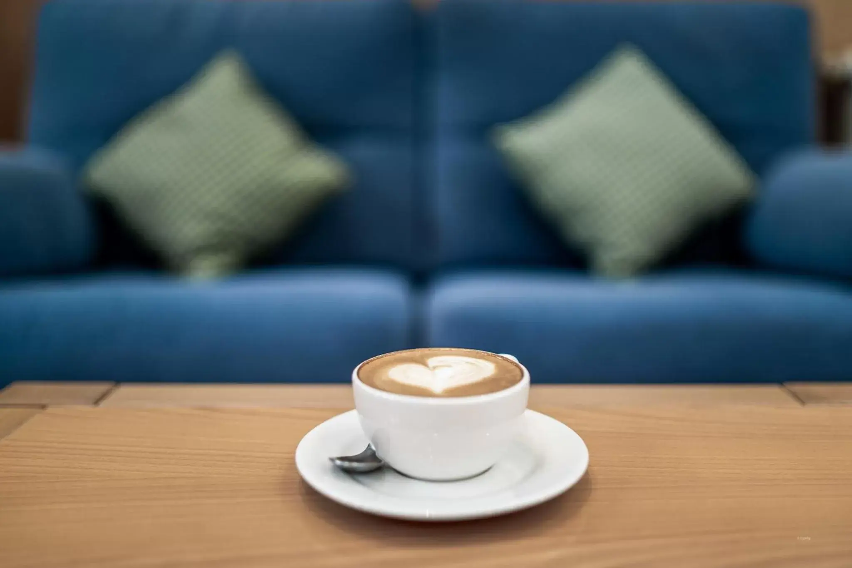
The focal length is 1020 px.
How long is the white saucer near (447, 500) please? No need to be exact.
Answer: 0.15 m.
What distance separates the white saucer near (447, 500) from the metal spoon near (359, 462)? No need to be exact.
Answer: 0.06 m.
Estimate depth: the white saucer near (447, 500). No need to be exact.
Answer: 0.51 m.
